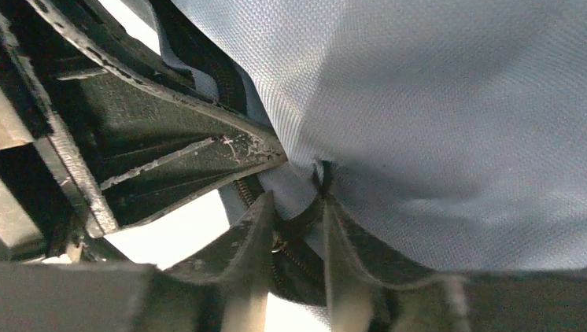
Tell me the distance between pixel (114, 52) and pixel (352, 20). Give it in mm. 72
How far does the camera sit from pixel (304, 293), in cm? 13.4
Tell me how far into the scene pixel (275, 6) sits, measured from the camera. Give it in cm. 10.8
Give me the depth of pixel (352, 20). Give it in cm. 10.1
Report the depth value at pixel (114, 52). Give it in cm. 10.1
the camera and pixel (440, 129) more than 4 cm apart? Yep
